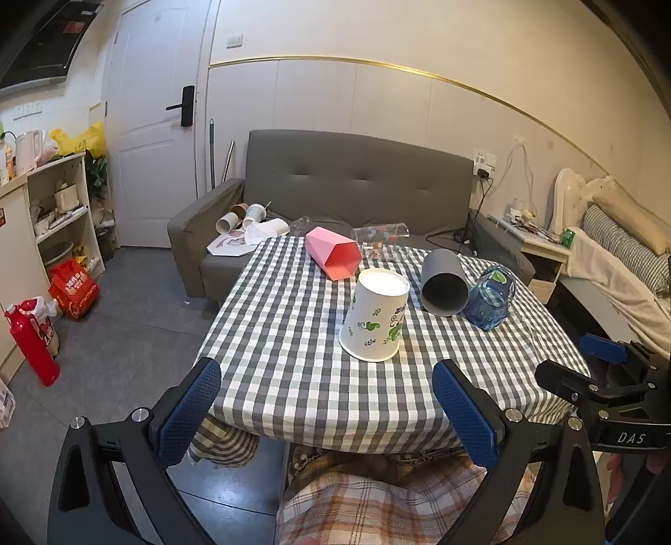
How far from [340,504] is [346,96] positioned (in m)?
1.433

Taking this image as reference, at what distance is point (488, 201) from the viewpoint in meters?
1.244

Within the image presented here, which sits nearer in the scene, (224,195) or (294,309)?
(294,309)

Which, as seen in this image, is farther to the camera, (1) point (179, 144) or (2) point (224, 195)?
(1) point (179, 144)

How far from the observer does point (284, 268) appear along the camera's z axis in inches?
16.48

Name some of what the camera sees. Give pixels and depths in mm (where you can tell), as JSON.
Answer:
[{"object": "blue cup", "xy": [491, 298], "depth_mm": 302}, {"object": "pink cup", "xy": [333, 253], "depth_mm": 377}, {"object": "red flask", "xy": [31, 339]}, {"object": "grey cup", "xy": [443, 281], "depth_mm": 387}, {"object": "clear cup", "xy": [379, 237]}, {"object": "checked tablecloth", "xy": [293, 343], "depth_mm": 280}]

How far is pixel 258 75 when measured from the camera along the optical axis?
95.7 cm

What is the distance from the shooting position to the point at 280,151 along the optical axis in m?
1.105

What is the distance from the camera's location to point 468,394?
0.261ft

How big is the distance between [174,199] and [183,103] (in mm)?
600

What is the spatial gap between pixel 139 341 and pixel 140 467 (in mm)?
1129

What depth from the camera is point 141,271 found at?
1288mm

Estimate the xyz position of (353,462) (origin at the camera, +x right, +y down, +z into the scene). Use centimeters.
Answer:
(4.0, 26.0, 31.9)

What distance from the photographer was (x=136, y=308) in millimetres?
1024

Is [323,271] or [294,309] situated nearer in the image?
[294,309]

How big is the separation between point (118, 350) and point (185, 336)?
33.6cm

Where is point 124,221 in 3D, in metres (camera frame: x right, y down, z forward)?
(-1.454, -0.475, 1.404)

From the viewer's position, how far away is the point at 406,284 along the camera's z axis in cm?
25.2
